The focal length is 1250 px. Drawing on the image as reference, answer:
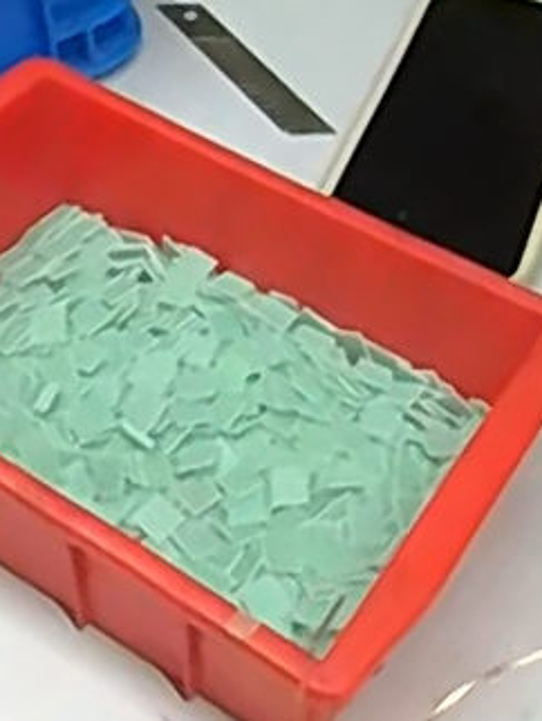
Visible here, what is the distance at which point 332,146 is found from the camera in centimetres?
46.7

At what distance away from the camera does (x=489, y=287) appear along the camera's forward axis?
35.3 cm

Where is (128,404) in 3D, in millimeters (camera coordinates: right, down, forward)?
(-43, 13, 381)

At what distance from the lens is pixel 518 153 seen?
0.46m

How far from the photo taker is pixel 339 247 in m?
0.37

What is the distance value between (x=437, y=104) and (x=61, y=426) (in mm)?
197

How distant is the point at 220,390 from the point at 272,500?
4.1 centimetres

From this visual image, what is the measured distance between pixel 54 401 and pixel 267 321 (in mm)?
72

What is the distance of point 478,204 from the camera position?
1.458 feet

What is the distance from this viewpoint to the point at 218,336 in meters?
0.40

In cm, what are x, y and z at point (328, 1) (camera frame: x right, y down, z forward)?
(2.7, -16.9, 58.0)

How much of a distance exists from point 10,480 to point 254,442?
89mm

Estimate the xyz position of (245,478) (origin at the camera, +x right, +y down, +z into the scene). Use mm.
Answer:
(-7, 34, 371)

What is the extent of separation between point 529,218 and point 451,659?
0.17 meters

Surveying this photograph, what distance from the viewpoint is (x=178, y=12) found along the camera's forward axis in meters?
0.52

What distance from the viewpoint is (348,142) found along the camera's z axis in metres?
0.46

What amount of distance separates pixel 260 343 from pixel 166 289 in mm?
36

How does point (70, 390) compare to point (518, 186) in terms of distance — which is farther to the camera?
point (518, 186)

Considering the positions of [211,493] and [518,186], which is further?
[518,186]

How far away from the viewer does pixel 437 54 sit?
488 mm
